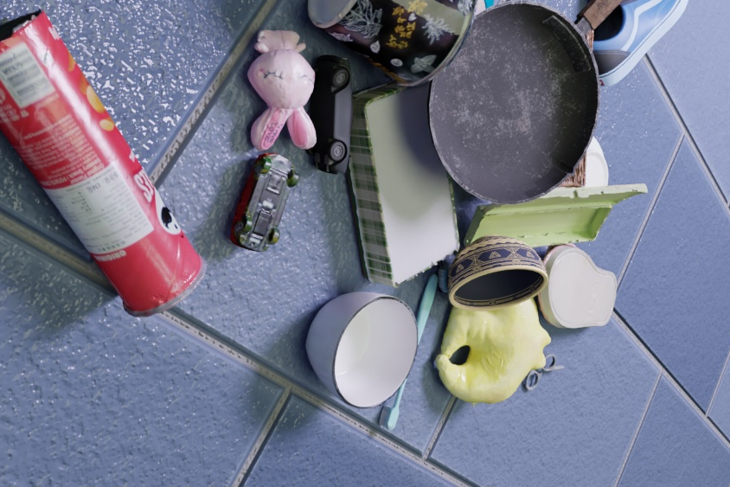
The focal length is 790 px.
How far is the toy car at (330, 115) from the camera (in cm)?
75.6
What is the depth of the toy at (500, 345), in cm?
97.2
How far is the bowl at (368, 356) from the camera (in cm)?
80.6
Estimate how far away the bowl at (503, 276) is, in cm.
90.3
